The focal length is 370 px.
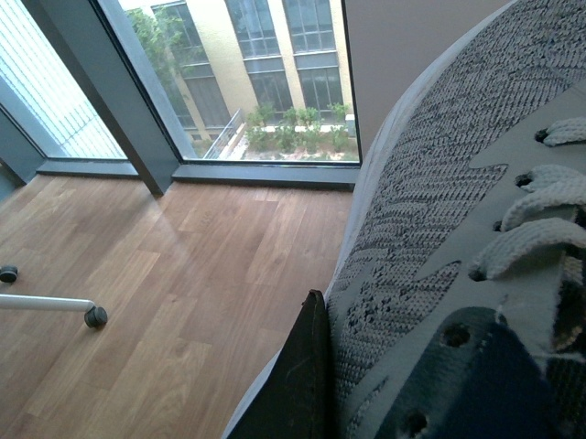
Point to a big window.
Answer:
(256, 82)

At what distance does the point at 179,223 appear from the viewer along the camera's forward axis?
1.210m

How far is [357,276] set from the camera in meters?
0.088

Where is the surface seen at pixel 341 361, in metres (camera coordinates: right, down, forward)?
(0.010, 0.028, 0.075)

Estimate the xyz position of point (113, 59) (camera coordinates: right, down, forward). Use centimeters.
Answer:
(-58.1, -53.3, 117.0)

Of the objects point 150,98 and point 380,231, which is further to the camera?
point 150,98

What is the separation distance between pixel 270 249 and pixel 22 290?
80.6cm

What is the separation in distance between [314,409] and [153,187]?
1.437 meters

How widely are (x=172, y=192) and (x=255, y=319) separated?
0.689 meters

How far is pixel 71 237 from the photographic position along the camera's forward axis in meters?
1.284

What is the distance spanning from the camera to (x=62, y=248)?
125.2 cm

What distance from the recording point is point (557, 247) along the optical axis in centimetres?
6.2

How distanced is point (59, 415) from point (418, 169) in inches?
40.15

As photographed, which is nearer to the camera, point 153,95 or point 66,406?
point 66,406

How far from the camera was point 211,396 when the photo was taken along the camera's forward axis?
0.767 m

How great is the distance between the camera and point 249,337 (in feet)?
2.777

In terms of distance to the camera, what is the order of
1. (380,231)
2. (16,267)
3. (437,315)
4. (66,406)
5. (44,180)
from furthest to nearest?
(44,180) > (16,267) > (66,406) > (380,231) > (437,315)

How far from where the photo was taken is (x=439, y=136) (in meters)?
0.100
